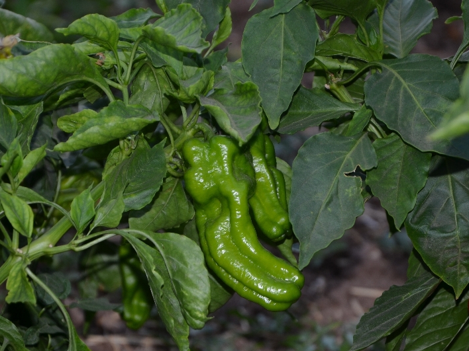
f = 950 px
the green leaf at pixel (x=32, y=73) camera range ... 21 inches.
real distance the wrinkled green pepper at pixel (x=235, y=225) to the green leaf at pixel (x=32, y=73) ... 6 inches.
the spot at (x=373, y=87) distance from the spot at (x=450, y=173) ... 3 inches.
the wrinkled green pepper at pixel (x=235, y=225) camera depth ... 24 inches.
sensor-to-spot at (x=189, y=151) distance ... 23 inches.
